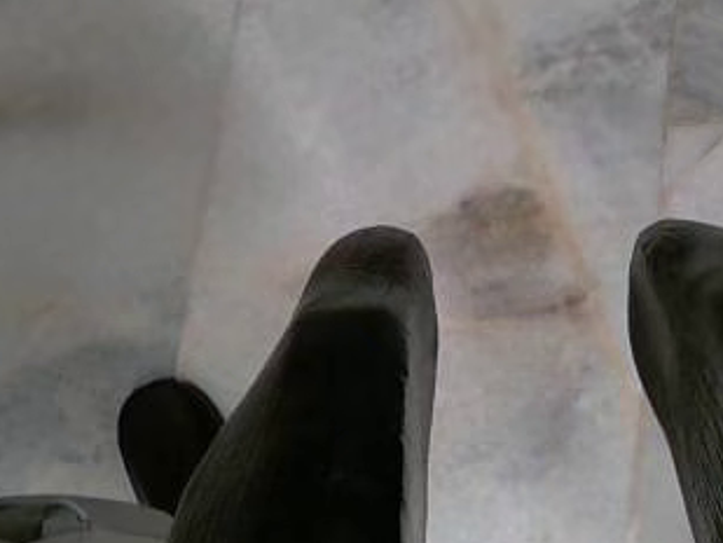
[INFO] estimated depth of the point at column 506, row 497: 68 cm
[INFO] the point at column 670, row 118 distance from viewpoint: 69 cm
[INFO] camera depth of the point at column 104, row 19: 70 cm
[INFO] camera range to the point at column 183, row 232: 69 cm
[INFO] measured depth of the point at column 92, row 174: 69 cm
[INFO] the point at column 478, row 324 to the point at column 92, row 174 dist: 30 cm
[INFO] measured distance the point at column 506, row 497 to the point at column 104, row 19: 45 cm
